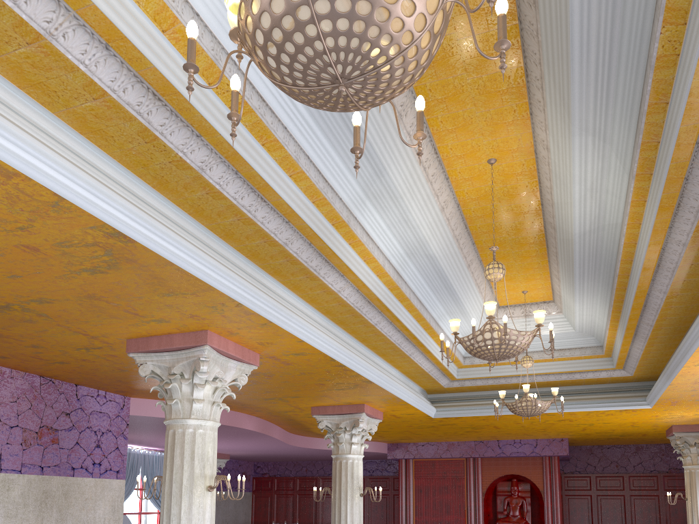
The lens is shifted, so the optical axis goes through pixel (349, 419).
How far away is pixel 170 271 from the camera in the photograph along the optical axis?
14.7 feet

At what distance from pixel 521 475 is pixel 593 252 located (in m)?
10.2

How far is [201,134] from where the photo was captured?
3.84 meters

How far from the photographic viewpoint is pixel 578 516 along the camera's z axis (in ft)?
56.4

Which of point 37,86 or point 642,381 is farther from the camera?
point 642,381

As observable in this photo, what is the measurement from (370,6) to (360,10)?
32mm

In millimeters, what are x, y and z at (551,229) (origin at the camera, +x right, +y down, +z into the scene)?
(2445, -2298, 7086)

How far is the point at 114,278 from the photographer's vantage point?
4.62m

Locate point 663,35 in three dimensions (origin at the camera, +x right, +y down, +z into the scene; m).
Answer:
(1.76, -2.15, 3.28)

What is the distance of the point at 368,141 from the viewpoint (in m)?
4.81

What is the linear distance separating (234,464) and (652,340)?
14792 millimetres

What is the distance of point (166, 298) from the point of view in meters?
5.06

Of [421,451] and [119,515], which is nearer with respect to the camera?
[119,515]

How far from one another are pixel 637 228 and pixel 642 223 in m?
0.11

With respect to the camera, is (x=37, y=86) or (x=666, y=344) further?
(x=666, y=344)

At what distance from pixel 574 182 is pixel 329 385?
4.43 m

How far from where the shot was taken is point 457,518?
54.3ft

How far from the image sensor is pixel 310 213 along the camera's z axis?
5119 mm

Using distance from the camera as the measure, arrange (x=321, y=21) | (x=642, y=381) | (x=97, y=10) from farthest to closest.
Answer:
1. (x=642, y=381)
2. (x=97, y=10)
3. (x=321, y=21)

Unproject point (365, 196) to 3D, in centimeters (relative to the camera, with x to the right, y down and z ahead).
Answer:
(15, -213, 559)

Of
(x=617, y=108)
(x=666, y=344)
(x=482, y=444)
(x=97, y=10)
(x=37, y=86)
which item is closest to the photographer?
(x=97, y=10)

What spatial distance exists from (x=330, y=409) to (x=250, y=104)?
700cm

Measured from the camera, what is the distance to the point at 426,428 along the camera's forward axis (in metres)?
13.6
